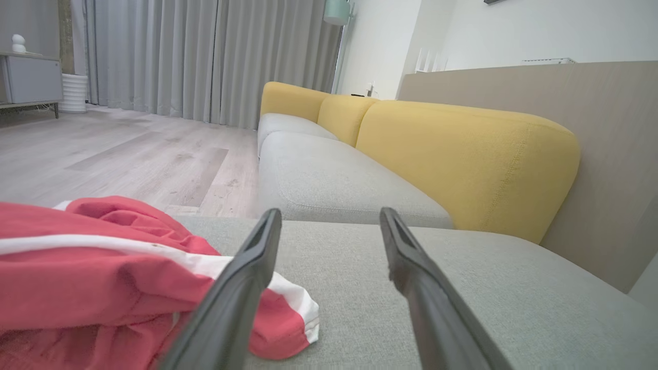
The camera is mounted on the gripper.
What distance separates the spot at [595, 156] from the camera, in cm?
73.1 centimetres

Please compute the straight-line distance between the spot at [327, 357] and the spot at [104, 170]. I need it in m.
1.643 metres

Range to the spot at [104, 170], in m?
1.298 metres

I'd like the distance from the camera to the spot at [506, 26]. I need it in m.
1.340 metres

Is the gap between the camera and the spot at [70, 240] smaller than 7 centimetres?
no

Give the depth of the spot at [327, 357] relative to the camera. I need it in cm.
20.6 centimetres

